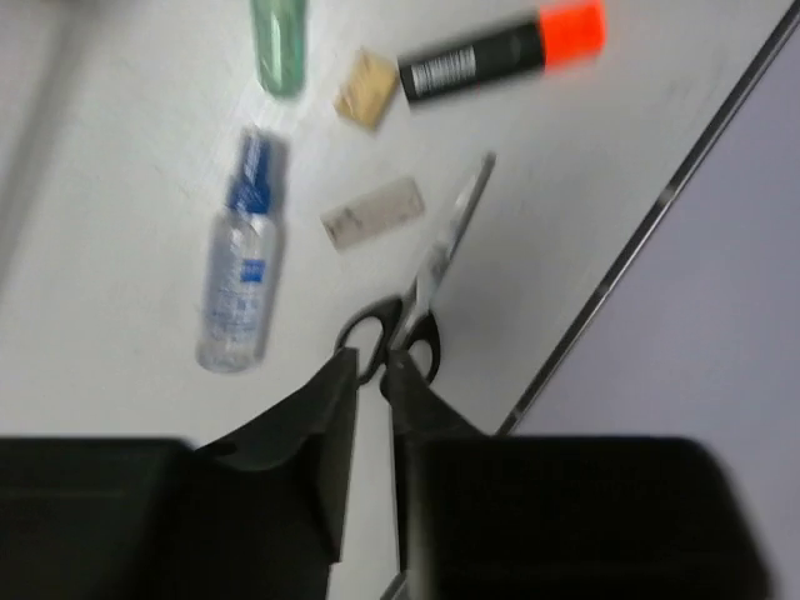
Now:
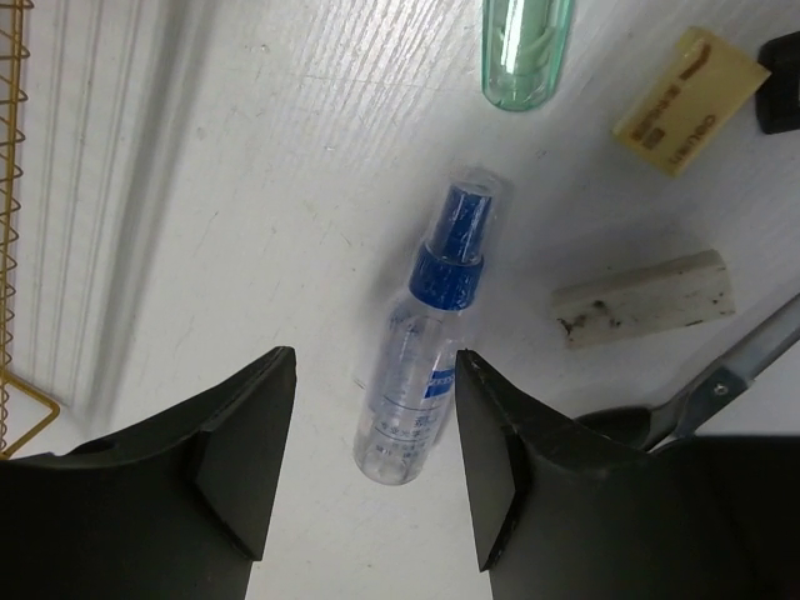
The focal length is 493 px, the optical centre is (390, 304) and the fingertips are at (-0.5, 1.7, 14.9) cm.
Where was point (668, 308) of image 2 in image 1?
[387, 209]
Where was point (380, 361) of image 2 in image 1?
[209, 273]
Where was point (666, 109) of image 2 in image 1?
[355, 91]
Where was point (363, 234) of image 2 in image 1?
[194, 185]
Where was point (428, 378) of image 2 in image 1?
[241, 265]
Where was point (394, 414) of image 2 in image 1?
[219, 300]
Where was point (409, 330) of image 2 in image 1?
[225, 232]
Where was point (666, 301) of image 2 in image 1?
[385, 205]
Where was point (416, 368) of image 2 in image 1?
[233, 259]
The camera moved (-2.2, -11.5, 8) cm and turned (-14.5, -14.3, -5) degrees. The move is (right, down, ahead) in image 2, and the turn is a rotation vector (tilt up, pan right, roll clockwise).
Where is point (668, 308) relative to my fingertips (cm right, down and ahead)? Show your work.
Match in image 1: (387, 209)
Lens distortion: small
Without the rotation = (387, 209) rotated by (14.5, 14.3, 5) degrees = (534, 69)
Disparity in y = 69 - 308 = -239 px
Pixels from centre = 69 - 304 = -235 px
Depth = (focal length * move down - pixels from centre * move ahead) / disparity = (493 * (-11.5) - (-235) * 8) / (-239) = (-5669.5 - (-1880)) / (-239) = -3789.5 / (-239) = 15.9 cm
Right of the camera = (x - centre x) * depth / focal length = (668 - 390) * 15.9 / 493 = 9.0 cm
Down from the camera = (y - centre y) * depth / focal length = (308 - 304) * 15.9 / 493 = 0.1 cm
From the fingertips = (right, down, depth) - fingertips = (9.0, 0.1, 15.9) - (-0.5, 1.7, 14.9) = (9.5, -1.6, 1.0) cm
Between the fingers? no
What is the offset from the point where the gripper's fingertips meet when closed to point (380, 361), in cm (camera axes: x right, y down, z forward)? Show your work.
Match in image 1: (209, 273)
Lens distortion: small
Without the rotation = (209, 273) rotated by (14.5, 14.3, 5) degrees = (343, 137)
Disparity in y = 137 - 361 = -224 px
Pixels from centre = 137 - 304 = -167 px
Depth = (focal length * move down - pixels from centre * move ahead) / disparity = (493 * (-11.5) - (-167) * 8) / (-224) = (-5669.5 - (-1336)) / (-224) = -4333.5 / (-224) = 19.3 cm
Right of the camera = (x - centre x) * depth / focal length = (380 - 390) * 19.3 / 493 = -0.4 cm
Down from the camera = (y - centre y) * depth / focal length = (361 - 304) * 19.3 / 493 = 2.2 cm
From the fingertips = (right, down, depth) - fingertips = (-0.4, 2.2, 19.3) - (-0.5, 1.7, 14.9) = (0.1, 0.5, 4.4) cm
Between the fingers? no
